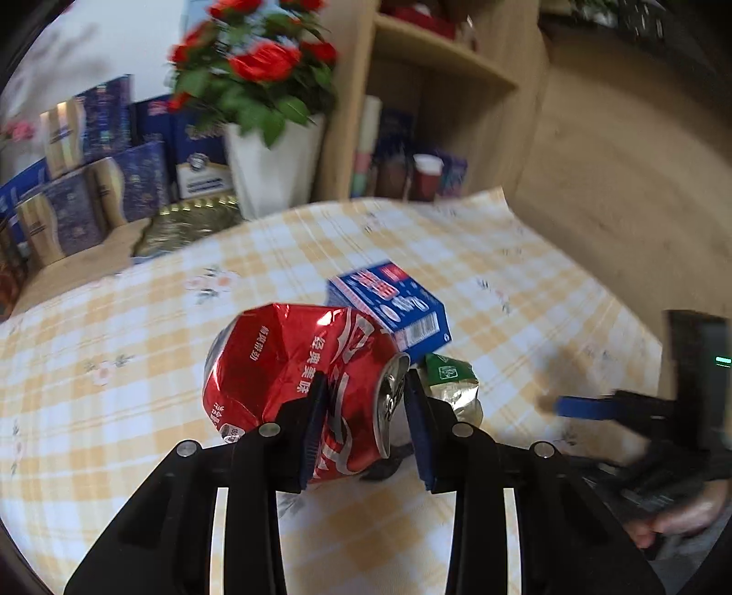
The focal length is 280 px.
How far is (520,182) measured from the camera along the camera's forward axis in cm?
64.0

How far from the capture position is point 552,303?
36.1 centimetres

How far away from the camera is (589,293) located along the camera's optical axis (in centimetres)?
41.5

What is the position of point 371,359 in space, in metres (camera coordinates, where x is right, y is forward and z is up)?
(0.003, 0.117, -0.023)

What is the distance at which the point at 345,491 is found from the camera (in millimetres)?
160

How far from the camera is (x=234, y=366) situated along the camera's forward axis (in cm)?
12.4

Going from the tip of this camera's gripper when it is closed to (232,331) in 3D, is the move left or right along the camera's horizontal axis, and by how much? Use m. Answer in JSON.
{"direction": "left", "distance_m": 0.066}

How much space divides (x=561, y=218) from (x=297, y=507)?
0.780 meters

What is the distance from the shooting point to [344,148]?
396 millimetres

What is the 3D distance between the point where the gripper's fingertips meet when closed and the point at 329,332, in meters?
0.027

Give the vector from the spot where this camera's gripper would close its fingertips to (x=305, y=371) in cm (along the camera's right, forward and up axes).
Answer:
(-2.8, 0.1, 0.2)

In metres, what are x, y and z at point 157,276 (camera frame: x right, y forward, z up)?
(-0.261, 0.284, 0.035)

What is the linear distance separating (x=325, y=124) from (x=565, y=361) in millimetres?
503

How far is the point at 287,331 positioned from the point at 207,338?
14.4cm

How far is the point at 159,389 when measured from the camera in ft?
0.607

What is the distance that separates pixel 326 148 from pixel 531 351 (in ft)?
1.442

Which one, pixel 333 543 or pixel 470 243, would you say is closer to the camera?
pixel 333 543

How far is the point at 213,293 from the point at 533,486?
0.315m

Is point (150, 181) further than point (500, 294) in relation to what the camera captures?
Yes

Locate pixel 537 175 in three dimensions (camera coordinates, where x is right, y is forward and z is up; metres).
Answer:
(0.464, 0.590, 0.346)

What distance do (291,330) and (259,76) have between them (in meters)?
0.286

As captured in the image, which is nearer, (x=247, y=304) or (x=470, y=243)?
(x=247, y=304)

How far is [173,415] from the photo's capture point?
17.2 centimetres

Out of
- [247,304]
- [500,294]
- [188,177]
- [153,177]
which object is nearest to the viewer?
[247,304]

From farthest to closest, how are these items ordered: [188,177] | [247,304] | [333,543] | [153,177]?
[188,177] > [153,177] > [247,304] > [333,543]

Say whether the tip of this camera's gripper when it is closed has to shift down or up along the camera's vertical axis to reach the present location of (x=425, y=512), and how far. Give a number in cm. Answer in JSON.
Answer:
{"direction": "down", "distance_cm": 10.8}

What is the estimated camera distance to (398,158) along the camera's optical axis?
2.449 feet
